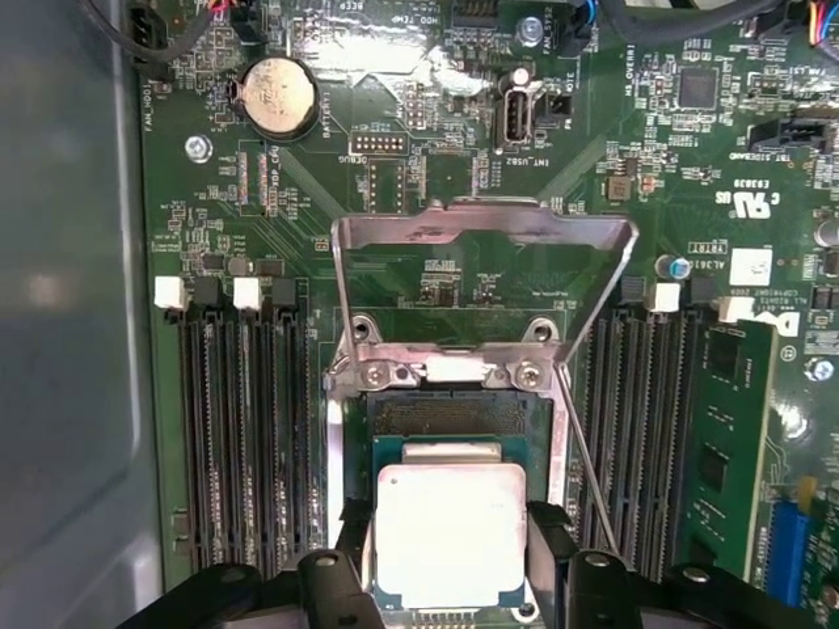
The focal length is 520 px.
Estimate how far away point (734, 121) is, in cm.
15.7
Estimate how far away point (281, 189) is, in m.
0.152
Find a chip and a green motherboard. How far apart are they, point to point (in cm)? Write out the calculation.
Chip: at (698, 81), depth ≈ 15.5 cm
Green motherboard: at (639, 134), depth ≈ 15.6 cm
Offset in the image plane ≈ 2.3 cm
Depth offset = 15.6 − 15.5 = 0.1 cm
Distance = √(offset in the image plane² + depth offset²) = √(2.3² + 0.1²) = 2.3 cm
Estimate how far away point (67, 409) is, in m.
0.121
